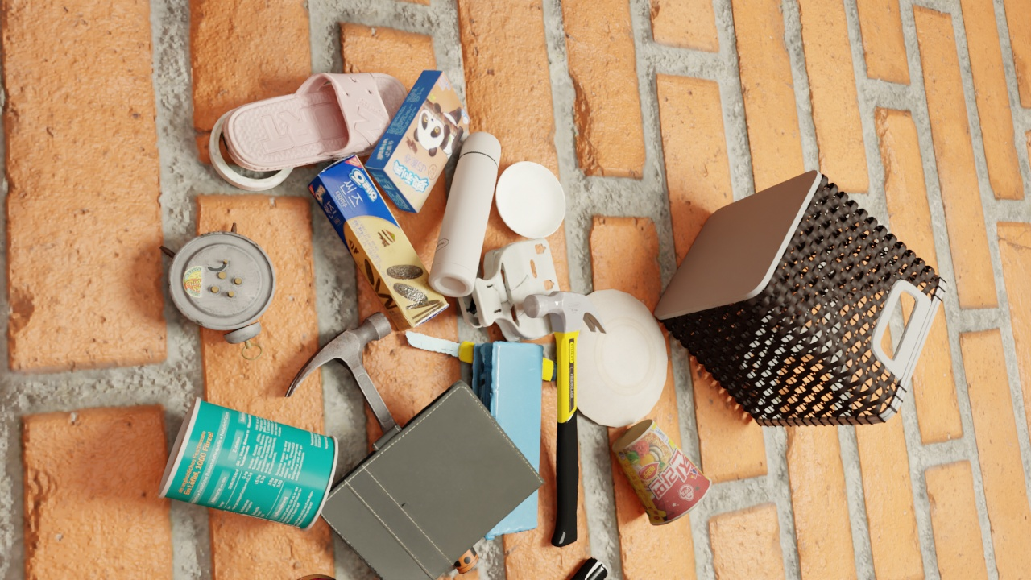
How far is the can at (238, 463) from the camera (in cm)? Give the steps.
Edge pixels: (173, 444), (329, 491)
Real size: about 16.3 cm
Size in the image = sqrt((329 - 173)^2 + (491 - 444)^2) = 163 px
Focal length: about 740 px
Depth = focal length * real size / size in the image = 740 * 16.3 / 163 = 74.0 cm
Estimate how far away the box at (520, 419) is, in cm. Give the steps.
Edge pixels: (507, 341), (507, 534)
Real size: about 23.7 cm
Size in the image = 534 - 341 = 193 px
Depth = focal length * real size / size in the image = 740 * 23.7 / 193 = 90.9 cm
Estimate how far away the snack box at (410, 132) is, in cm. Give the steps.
Edge pixels: (453, 87), (387, 195)
Real size: about 15.2 cm
Size in the image = sqrt((453 - 387)^2 + (195 - 87)^2) = 127 px
Depth = focal length * real size / size in the image = 740 * 15.2 / 127 = 88.6 cm
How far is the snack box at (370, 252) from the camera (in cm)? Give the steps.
Edge pixels: (328, 165), (426, 321)
Real size: about 21.4 cm
Size in the image = sqrt((426 - 328)^2 + (321 - 165)^2) = 184 px
Depth = focal length * real size / size in the image = 740 * 21.4 / 184 = 86.1 cm
